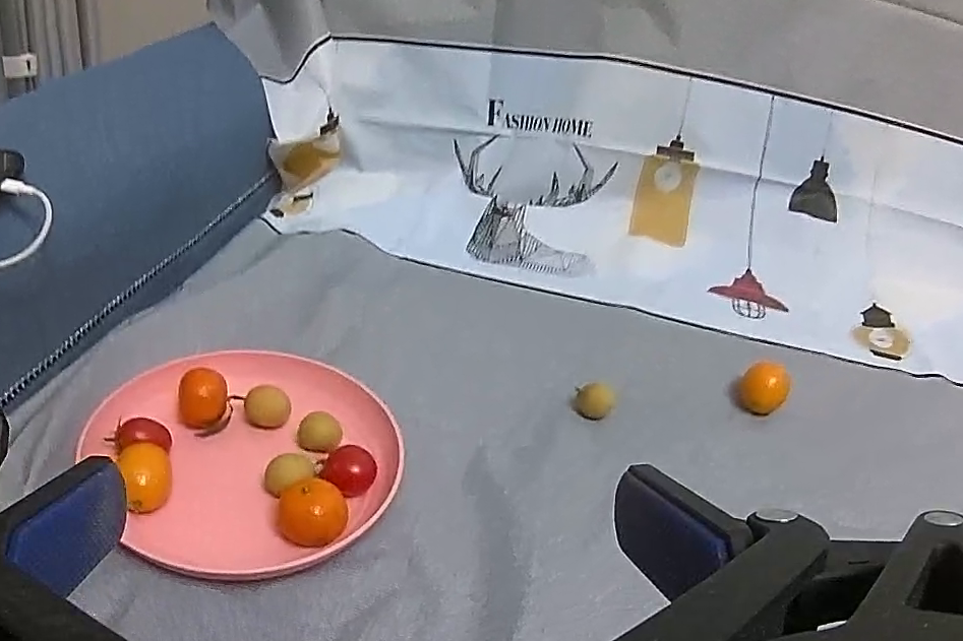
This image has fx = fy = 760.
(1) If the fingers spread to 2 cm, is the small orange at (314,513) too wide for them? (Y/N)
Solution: Y
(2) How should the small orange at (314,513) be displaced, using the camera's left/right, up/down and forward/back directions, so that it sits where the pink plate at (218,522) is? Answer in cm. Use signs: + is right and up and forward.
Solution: [-5.7, -1.3, 1.8]
